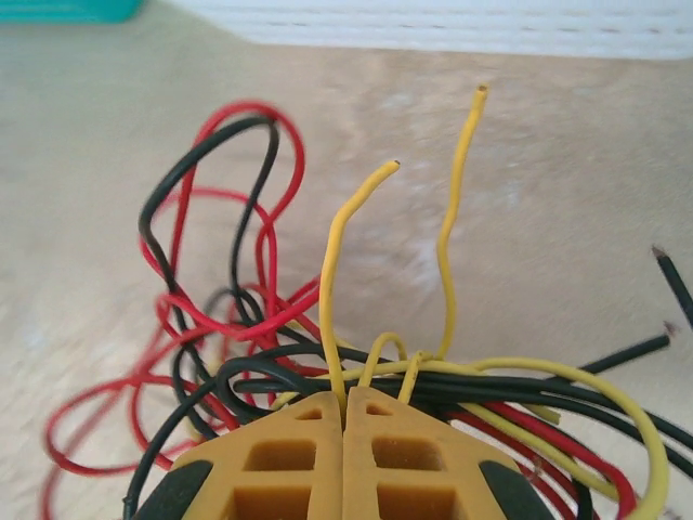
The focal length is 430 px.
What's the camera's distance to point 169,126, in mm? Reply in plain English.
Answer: Approximately 225 millimetres.
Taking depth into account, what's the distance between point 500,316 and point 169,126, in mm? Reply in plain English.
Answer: Roughly 189 millimetres.
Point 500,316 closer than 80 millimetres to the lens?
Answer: No.
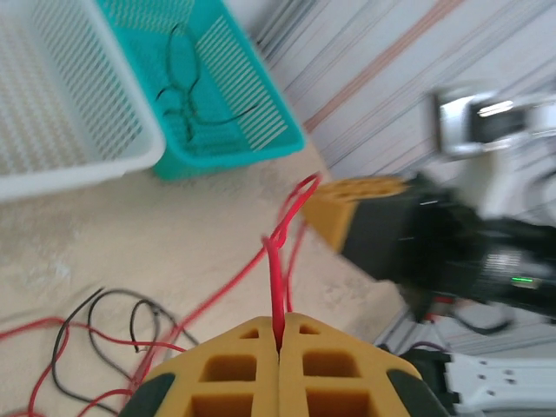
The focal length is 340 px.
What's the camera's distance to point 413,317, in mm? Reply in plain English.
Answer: Approximately 196 millimetres.
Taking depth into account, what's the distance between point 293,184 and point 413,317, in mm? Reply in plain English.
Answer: Roughly 494 millimetres.
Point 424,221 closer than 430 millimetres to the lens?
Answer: Yes.
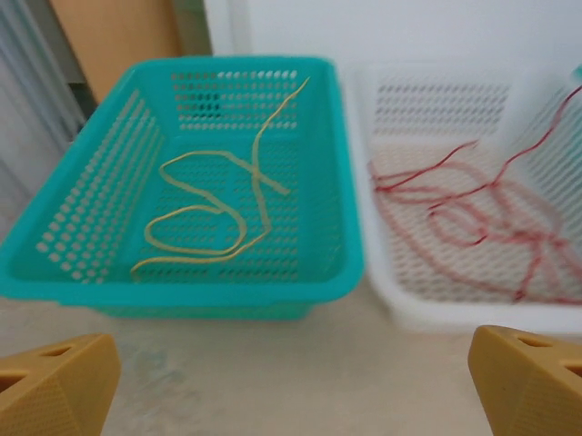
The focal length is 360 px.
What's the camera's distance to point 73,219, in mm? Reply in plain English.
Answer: Approximately 314 millimetres.
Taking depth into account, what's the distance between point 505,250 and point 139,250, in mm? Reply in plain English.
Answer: Roughly 382 millimetres.
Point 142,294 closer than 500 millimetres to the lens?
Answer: Yes.
